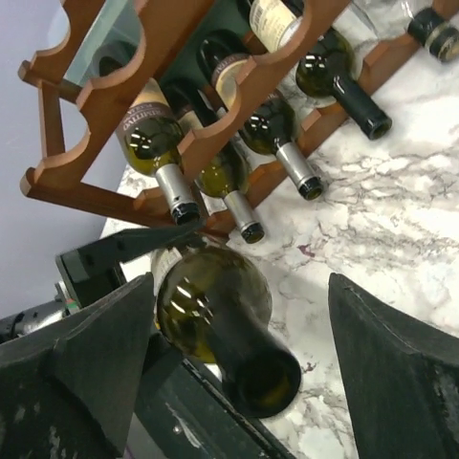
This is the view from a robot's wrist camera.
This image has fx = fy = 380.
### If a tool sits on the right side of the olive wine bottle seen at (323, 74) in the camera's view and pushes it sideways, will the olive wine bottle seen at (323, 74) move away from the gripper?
no

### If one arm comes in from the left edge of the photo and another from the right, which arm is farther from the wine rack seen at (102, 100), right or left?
right

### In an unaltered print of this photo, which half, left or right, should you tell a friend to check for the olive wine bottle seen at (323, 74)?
right

